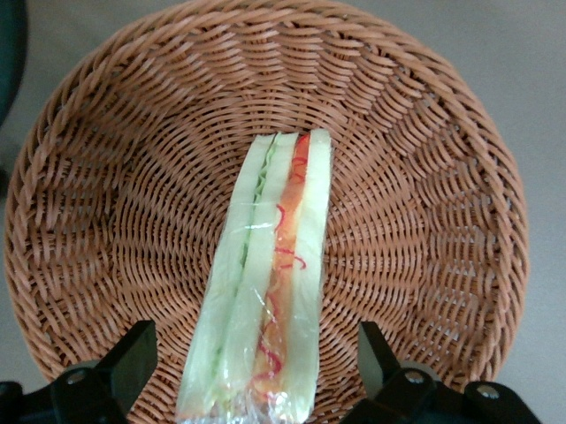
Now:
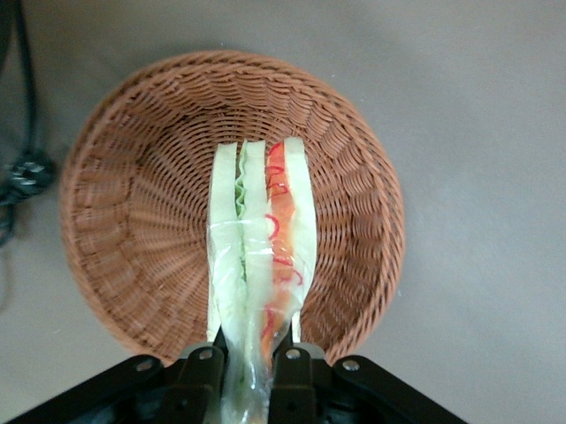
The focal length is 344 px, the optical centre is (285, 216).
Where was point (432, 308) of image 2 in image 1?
[529, 353]
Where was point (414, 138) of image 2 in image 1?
[506, 127]
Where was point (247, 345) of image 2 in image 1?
moved
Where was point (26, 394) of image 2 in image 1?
out of view
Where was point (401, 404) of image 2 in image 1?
on the gripper
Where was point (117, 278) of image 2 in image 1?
[94, 336]
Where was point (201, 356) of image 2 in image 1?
on the gripper
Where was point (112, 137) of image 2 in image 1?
[90, 127]
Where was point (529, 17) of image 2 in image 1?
out of view
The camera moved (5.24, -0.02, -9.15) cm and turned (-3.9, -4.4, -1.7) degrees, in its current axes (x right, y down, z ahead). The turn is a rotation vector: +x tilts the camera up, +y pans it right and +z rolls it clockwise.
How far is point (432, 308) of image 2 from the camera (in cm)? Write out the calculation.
In image 1: (529, 353)
Lens distortion: small
With the camera's turn undone = (529, 353) rotated by (3.9, 4.4, 1.7) degrees = (560, 341)
Shift in x = 560 - 432 = 128 px
Pixels from centre = 560 - 285 = 275 px
Depth = (focal length * move right - pixels from centre * move ahead) / shift = (344 * 5.24 - 275 * (-9.15)) / 128 = (1802.56 - (-2516.25)) / 128 = 4318.81 / 128 = 33.7 cm
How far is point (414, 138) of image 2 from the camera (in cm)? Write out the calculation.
In image 1: (506, 127)
Lens distortion: small
With the camera's turn undone = (506, 127) rotated by (3.9, 4.4, 1.7) degrees = (554, 103)
Shift in x = 554 - 414 = 140 px
Pixels from centre = 554 - 285 = 269 px
Depth = (focal length * move right - pixels from centre * move ahead) / shift = (344 * 5.24 - 269 * (-9.15)) / 140 = (1802.56 - (-2461.35)) / 140 = 4263.91 / 140 = 30.5 cm
